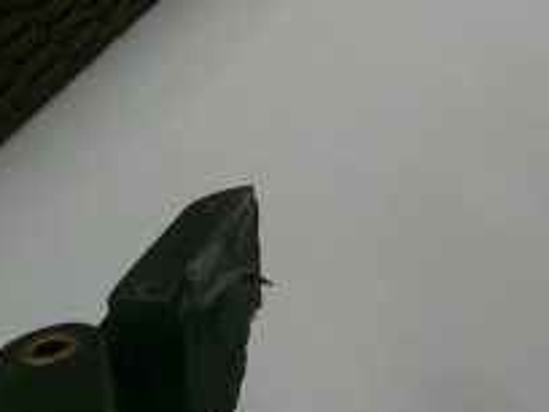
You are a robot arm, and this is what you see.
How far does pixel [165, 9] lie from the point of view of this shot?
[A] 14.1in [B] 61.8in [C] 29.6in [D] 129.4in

[A]

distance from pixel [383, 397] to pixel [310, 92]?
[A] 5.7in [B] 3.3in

[A]

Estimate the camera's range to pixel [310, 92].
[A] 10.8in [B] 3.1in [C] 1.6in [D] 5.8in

[A]

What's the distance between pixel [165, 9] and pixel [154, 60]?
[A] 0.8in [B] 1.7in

[B]

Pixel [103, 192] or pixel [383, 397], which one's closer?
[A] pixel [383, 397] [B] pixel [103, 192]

[A]

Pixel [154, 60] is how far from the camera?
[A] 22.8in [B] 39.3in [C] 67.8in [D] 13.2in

[D]

